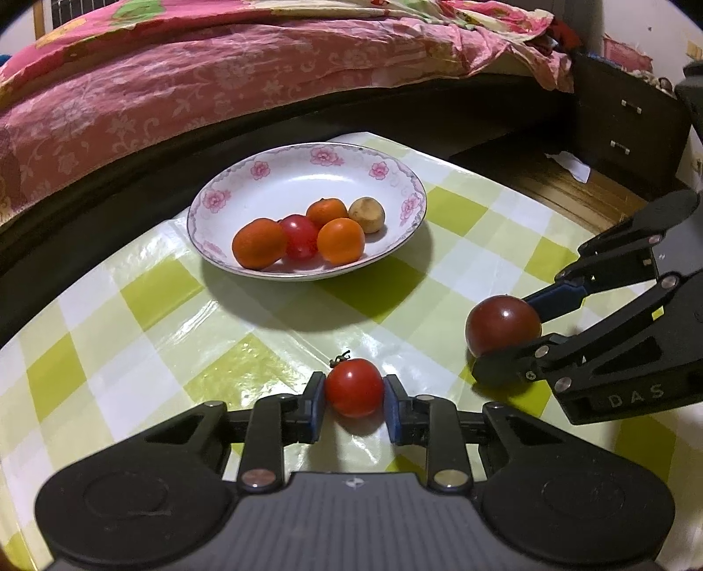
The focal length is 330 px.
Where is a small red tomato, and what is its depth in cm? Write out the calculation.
Location: (354, 387)
Opposite edges: (347, 417), (362, 359)
Span in the image = sqrt((362 - 347)**2 + (417 - 359)**2) = 60 px
Actual span ~ 2.8 cm
Depth = focal length * actual span / span in the image = 330 * 2.8 / 60 = 15.4 cm
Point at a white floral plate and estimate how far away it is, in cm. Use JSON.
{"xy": [246, 185], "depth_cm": 27.7}
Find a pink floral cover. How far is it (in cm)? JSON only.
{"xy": [176, 88], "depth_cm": 21.8}
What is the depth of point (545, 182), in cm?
91.1
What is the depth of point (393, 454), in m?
0.149
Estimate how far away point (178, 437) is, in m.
0.076
